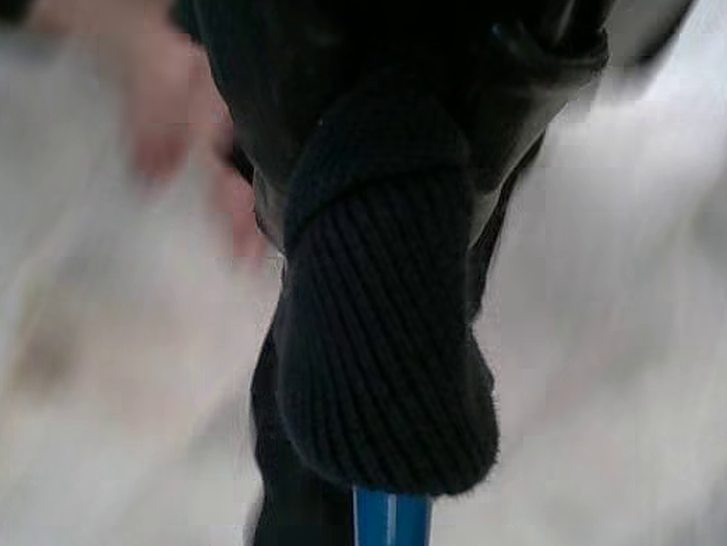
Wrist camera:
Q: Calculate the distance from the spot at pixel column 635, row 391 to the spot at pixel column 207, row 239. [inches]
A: 19.6 inches
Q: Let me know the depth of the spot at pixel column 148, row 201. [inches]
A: 26.8 inches
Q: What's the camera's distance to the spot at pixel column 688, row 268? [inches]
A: 22.2 inches
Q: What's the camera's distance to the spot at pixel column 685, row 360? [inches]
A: 22.2 inches
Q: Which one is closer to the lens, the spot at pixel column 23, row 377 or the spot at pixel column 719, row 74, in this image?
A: The spot at pixel column 719, row 74
